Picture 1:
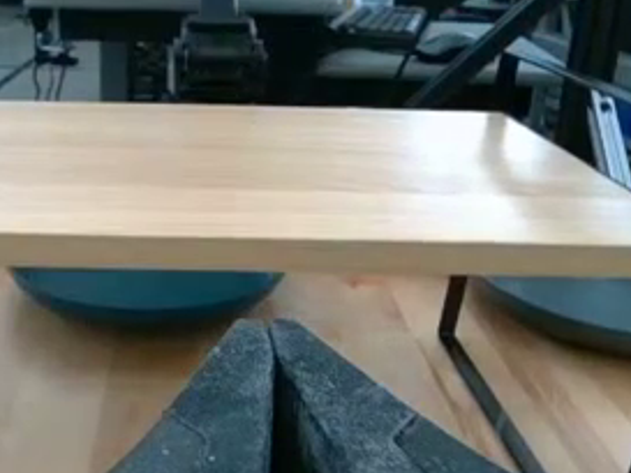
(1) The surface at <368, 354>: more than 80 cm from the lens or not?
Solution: No.
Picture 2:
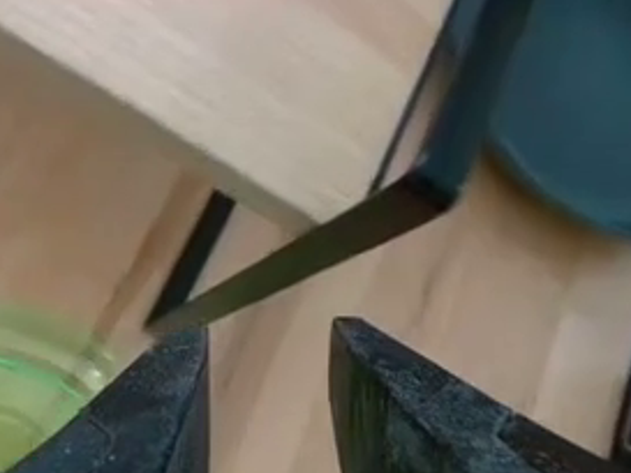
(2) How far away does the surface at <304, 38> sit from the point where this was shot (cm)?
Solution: ~17.4 cm.
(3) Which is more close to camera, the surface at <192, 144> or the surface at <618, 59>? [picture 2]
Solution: The surface at <192, 144>.
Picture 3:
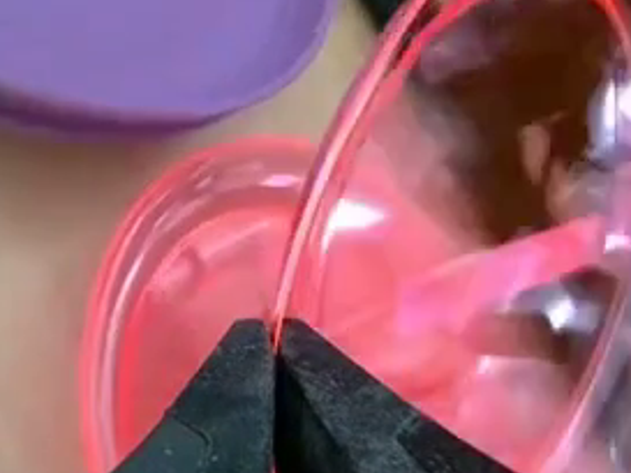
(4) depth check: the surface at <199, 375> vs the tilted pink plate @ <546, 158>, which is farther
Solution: The tilted pink plate @ <546, 158>.
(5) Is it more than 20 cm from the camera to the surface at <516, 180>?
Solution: No.
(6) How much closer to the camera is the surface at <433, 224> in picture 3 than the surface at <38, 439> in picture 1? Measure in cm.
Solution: 20.3 cm.
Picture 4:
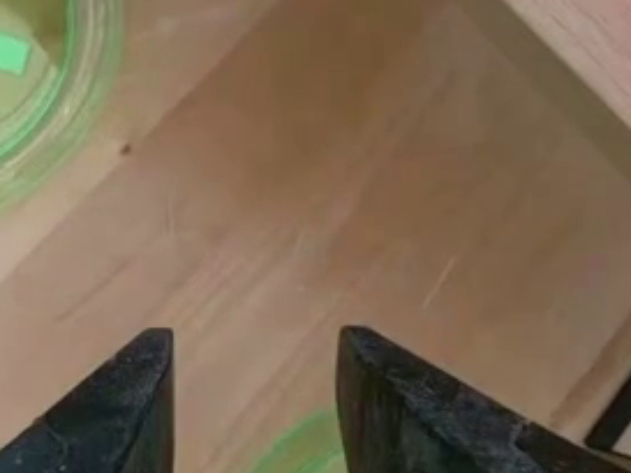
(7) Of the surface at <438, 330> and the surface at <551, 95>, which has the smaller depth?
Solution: The surface at <551, 95>.
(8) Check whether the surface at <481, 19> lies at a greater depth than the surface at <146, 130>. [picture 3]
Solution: No.
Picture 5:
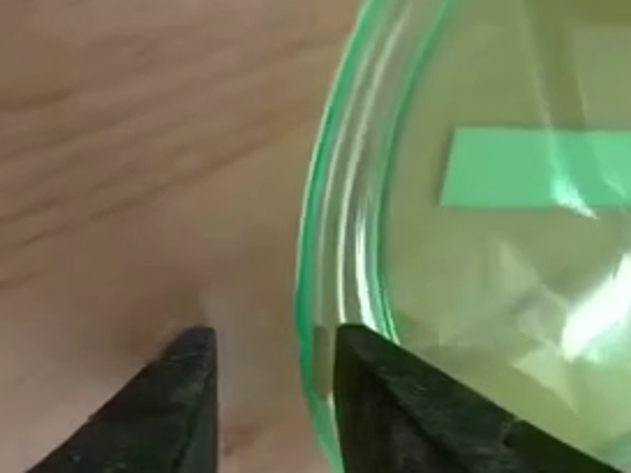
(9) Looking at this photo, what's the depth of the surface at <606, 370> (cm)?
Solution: ~14.4 cm.
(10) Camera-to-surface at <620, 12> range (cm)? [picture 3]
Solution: ~16.4 cm.
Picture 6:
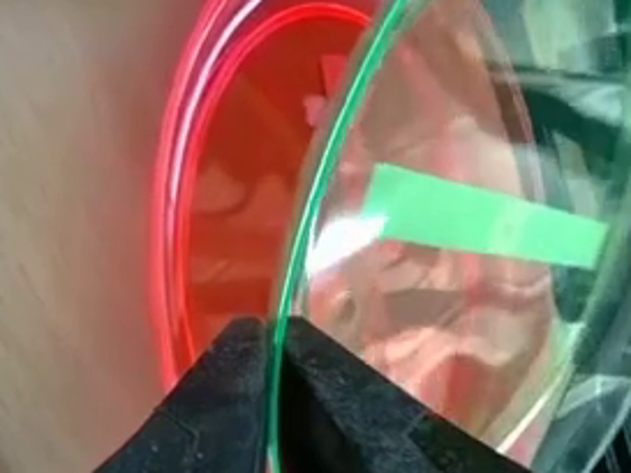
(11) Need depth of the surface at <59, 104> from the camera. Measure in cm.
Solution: ~12.0 cm.
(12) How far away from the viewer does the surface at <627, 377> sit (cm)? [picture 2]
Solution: ~37.9 cm.
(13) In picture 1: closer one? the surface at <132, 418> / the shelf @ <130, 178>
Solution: The shelf @ <130, 178>.
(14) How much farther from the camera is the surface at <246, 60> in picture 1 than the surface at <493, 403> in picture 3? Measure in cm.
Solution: 55.8 cm.
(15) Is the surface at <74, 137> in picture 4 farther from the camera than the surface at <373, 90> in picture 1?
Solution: No.
